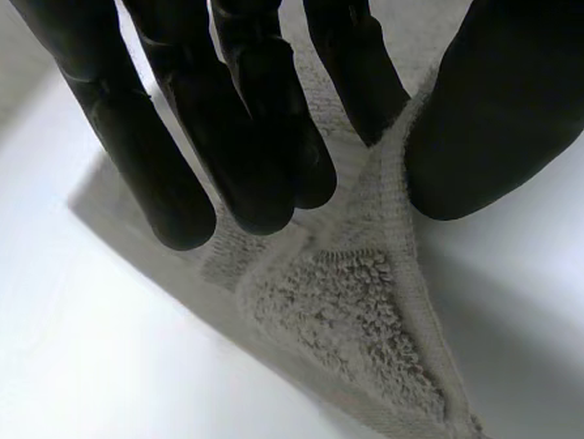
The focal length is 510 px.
Along the viewing direction, how far away is the surface at (163, 376), in centimetres? Answer: 30.6 centimetres
Checking: how far is the surface at (35, 79) from my camera right now, in centimetres? Answer: 68.2 centimetres
Tell me the distance between the surface at (538, 234) and the surface at (35, 79). (in centimetres) Answer: 65.7 centimetres
How much distance lies between the surface at (30, 229) and the surface at (163, 376), point to point, in centimetres? Answer: 25.7 centimetres
